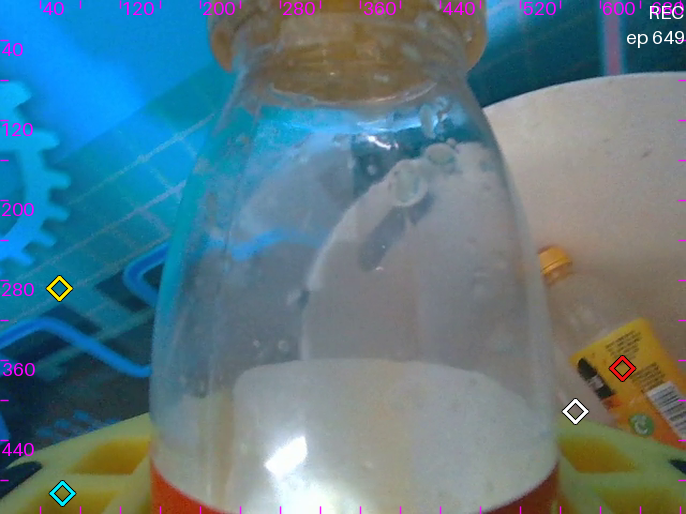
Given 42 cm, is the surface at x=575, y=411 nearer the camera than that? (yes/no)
Yes.
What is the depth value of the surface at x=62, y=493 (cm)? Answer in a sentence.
The z-distance from the camera to the surface at x=62, y=493 is 5.6 cm.
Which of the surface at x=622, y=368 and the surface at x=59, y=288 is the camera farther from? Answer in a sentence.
Of the surface at x=622, y=368 and the surface at x=59, y=288, the one with the larger depth is the surface at x=59, y=288.
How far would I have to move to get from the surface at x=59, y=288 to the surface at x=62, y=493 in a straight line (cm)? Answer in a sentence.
A straight line from the surface at x=59, y=288 to the surface at x=62, y=493 would be 44.2 cm long.
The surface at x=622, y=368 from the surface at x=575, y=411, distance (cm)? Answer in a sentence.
The straight-line distance between the surface at x=622, y=368 and the surface at x=575, y=411 is 4.8 cm.
